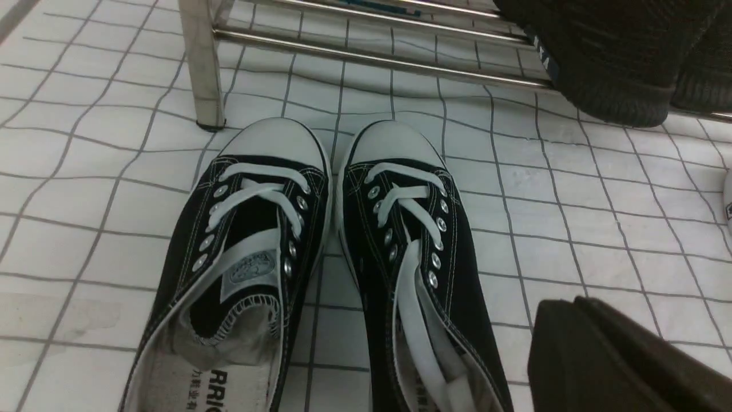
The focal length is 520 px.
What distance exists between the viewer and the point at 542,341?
11.0 cm

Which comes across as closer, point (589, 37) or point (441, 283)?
point (441, 283)

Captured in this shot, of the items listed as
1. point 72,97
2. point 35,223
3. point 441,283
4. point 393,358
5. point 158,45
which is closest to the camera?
point 393,358

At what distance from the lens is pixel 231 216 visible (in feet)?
0.887

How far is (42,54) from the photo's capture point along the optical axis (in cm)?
44.4

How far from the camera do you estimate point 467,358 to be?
0.267 metres

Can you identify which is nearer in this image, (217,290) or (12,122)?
(217,290)

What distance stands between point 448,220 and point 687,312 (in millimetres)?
201

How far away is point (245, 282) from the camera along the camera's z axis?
0.235 meters

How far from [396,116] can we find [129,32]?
0.262 meters

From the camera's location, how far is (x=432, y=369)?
265 mm

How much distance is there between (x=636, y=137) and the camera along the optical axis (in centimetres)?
51.5

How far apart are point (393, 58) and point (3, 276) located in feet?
1.046

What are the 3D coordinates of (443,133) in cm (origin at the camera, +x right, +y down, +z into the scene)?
(6.7, -7.1, 46.4)

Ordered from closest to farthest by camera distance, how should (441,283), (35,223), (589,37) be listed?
(441,283) < (35,223) < (589,37)

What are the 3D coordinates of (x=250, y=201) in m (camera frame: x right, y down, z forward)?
(-0.065, -0.006, 0.286)

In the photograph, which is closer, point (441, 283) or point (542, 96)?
point (441, 283)

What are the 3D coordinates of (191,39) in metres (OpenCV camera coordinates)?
(-0.124, -0.122, 0.364)

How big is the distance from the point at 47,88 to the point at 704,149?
60.8cm

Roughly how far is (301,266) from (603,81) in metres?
0.263

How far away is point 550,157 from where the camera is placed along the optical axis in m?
0.473

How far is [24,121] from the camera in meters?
0.388

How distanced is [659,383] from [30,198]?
14.89 inches
